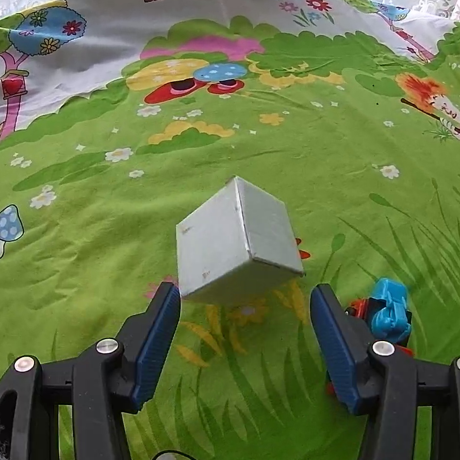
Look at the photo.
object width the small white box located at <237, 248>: 53 mm
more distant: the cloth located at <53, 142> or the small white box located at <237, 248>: the cloth
